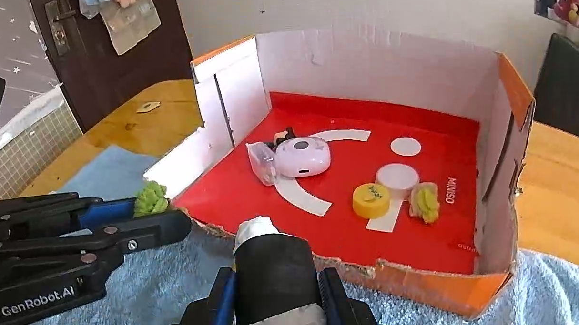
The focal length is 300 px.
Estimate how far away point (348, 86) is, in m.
0.31
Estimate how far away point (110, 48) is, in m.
1.09
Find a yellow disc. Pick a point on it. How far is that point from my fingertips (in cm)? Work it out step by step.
Where the fingertips would meet: pixel (278, 282), depth ≈ 12.9 cm
Yellow disc: pixel (371, 197), depth ≈ 21.9 cm
Forward = object depth - fingertip depth = 21.9 - 12.9 = 9.0 cm
Right of the fingertips ≈ 7.3 cm
Down from the fingertips ≈ -4.0 cm
Total distance = sqrt(forward^2 + right^2 + down^2) = sqrt(9.0^2 + 7.3^2 + (-4.0)^2) = 12.3 cm
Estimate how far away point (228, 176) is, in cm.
29.0
